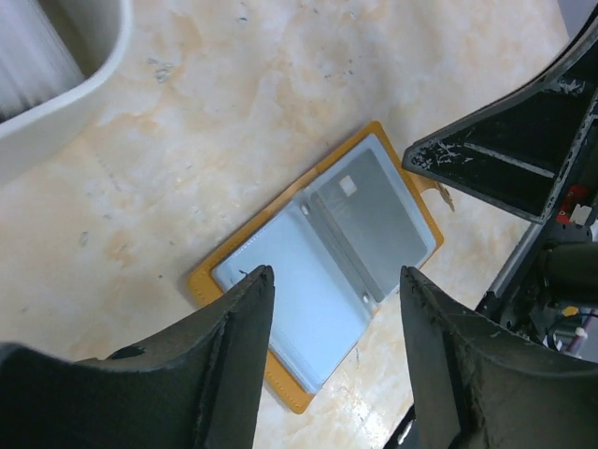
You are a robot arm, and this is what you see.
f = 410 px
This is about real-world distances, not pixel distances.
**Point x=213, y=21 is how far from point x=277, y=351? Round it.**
0.18 m

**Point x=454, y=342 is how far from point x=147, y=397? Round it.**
0.06 m

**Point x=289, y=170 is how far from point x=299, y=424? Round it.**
0.15 m

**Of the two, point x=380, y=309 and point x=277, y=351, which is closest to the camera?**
point x=277, y=351

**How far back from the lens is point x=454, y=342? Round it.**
0.08 m

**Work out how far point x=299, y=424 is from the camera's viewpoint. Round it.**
0.24 m

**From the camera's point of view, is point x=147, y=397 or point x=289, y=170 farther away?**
point x=289, y=170

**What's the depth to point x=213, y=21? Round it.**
0.22 m

